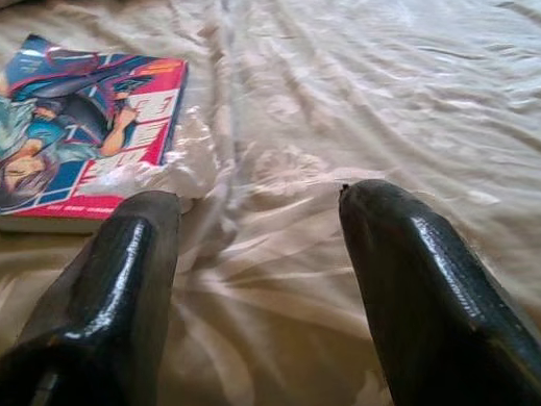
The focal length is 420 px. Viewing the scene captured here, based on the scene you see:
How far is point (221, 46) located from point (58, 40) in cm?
15.4

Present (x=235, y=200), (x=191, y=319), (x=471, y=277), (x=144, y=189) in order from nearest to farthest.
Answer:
(x=471, y=277) → (x=191, y=319) → (x=144, y=189) → (x=235, y=200)

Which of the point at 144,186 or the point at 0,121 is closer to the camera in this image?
the point at 144,186

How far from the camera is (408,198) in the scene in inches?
3.26

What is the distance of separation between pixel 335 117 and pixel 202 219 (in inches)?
6.40

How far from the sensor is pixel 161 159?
27.5 centimetres

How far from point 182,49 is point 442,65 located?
27.1cm

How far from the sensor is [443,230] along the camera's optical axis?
0.070 m

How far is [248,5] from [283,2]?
0.154ft

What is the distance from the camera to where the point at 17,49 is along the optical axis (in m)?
0.364

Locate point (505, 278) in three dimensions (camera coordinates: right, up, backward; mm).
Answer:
(147, -48, -265)

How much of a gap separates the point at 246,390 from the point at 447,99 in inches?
12.71

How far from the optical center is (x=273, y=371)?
0.233m

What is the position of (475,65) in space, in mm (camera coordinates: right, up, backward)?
(220, 148, -459)

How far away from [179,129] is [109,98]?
0.214ft

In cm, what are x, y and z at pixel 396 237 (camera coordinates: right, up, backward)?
(2.1, -0.6, -7.1)

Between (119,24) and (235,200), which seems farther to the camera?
(119,24)

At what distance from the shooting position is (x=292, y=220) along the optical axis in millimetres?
270

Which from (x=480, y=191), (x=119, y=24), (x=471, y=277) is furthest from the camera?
(x=119, y=24)

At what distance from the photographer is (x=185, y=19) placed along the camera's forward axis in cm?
45.0

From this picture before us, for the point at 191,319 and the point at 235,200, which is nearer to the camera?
the point at 191,319

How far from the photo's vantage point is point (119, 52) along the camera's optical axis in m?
0.387

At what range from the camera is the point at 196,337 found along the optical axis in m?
0.227
